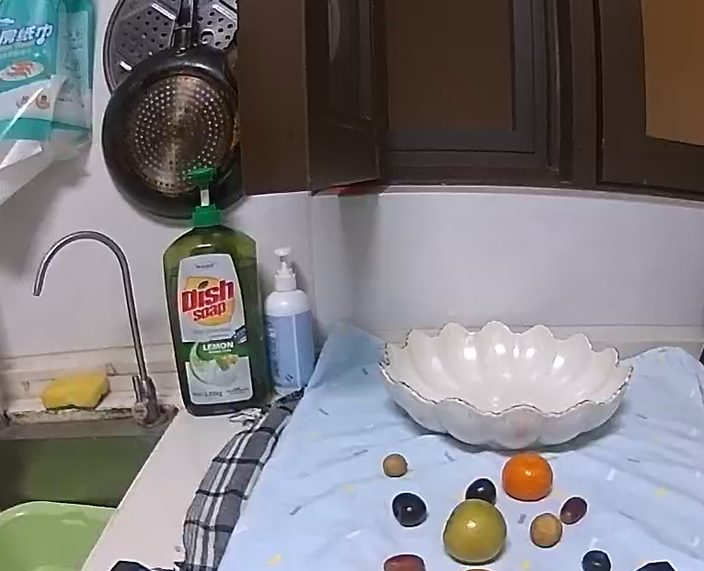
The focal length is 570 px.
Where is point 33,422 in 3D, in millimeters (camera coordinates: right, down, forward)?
(-467, 175, 713)

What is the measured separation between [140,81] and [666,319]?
81.1 centimetres

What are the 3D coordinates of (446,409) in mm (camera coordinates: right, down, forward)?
(89, 116, 517)

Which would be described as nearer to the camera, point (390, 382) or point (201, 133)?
point (390, 382)

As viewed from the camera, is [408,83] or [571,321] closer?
[571,321]

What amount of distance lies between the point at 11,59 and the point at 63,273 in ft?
1.07

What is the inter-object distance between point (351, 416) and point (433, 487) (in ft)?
0.57

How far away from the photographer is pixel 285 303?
69.4 centimetres

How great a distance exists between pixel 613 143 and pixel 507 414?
0.51 meters

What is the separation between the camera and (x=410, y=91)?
2.803 ft

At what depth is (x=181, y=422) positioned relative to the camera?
26.17 inches

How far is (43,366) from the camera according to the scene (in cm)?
78.2

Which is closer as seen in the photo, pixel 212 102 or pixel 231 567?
pixel 231 567

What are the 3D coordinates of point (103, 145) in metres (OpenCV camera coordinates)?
(-0.330, -0.200, 0.695)

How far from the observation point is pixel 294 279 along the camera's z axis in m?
0.70

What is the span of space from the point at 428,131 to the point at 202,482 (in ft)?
2.03

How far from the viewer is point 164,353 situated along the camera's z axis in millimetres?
780

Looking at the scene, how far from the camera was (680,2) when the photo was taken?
0.73m

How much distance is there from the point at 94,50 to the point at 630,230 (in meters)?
0.79

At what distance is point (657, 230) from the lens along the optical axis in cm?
73.6

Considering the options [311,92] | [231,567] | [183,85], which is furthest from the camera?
[183,85]

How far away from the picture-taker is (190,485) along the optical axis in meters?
0.51

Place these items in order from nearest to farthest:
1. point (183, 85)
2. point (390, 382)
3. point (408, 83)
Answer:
point (390, 382), point (183, 85), point (408, 83)
